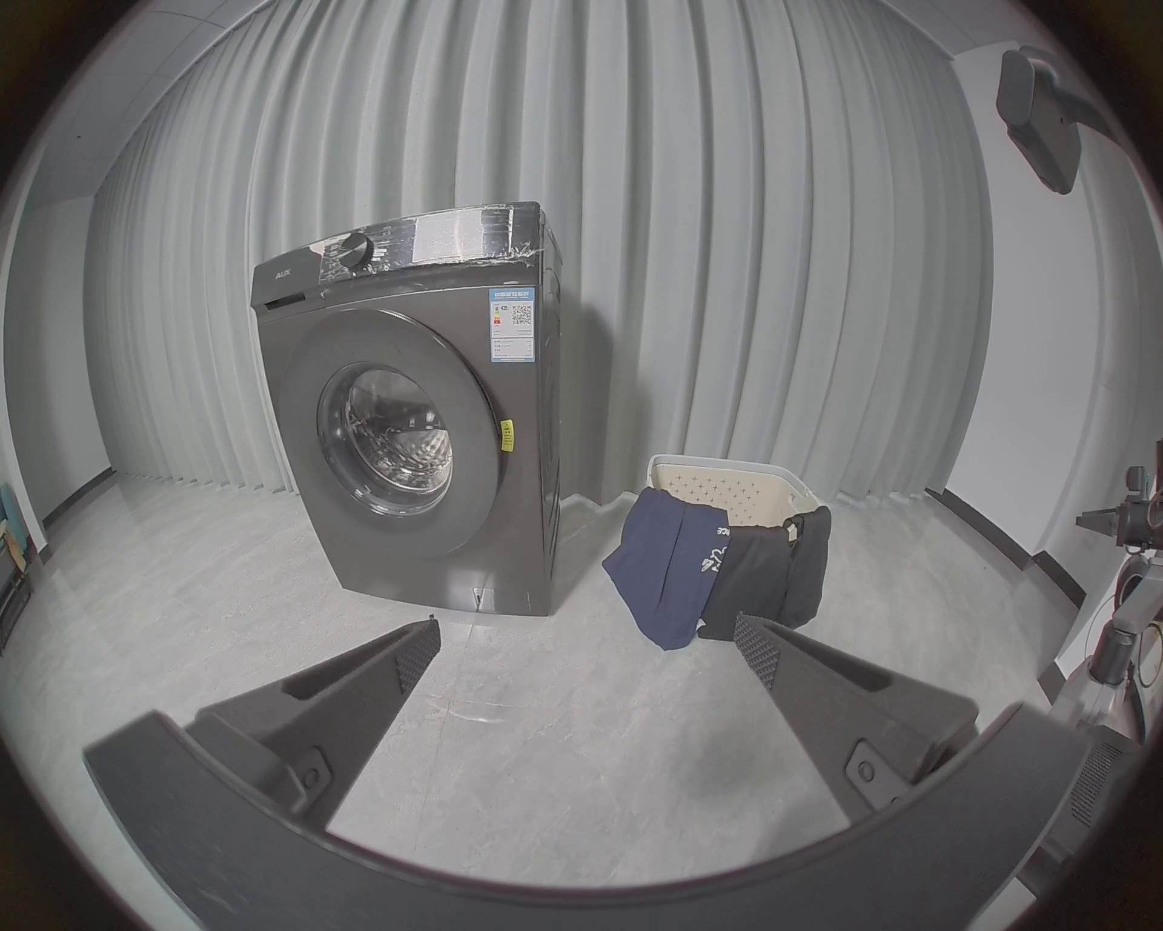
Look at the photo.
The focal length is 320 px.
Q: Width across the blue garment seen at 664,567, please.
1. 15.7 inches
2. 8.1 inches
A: 2. 8.1 inches
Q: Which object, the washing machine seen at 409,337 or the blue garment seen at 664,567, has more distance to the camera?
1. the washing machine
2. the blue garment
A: 2. the blue garment
